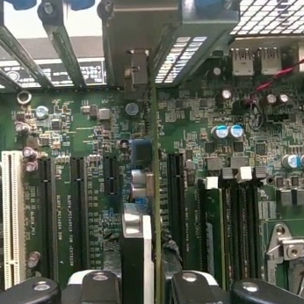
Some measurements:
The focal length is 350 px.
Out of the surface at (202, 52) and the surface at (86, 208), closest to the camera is the surface at (202, 52).
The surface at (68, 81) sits 0.212 m from the camera.
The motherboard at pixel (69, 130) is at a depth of 0.220 m.
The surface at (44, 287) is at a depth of 0.093 m.
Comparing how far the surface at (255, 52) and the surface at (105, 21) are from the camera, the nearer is the surface at (105, 21).
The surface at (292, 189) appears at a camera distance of 0.231 m.
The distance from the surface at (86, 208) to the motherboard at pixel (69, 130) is 0.051 m.
